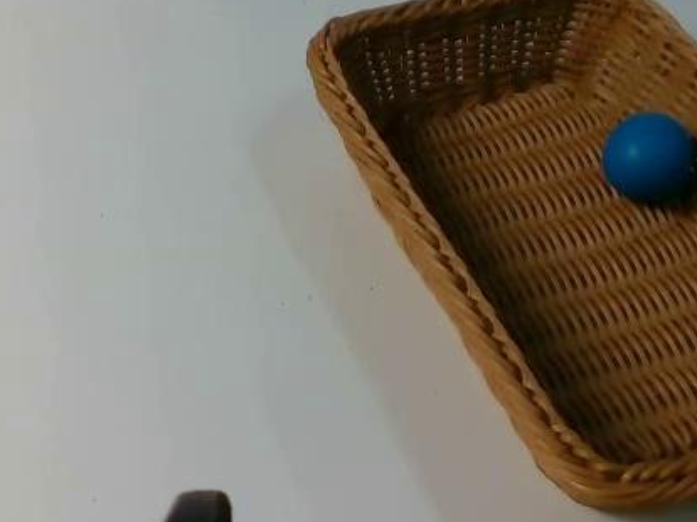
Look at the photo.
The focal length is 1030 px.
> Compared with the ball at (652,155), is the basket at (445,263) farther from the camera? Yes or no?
No.
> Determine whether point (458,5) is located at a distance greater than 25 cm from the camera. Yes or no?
Yes.
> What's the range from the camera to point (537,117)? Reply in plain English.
Estimated at 58.1 cm.
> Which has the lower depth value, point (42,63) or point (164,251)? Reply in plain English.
Point (164,251) is closest.
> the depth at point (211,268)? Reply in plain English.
It's roughly 50.6 cm from the lens.
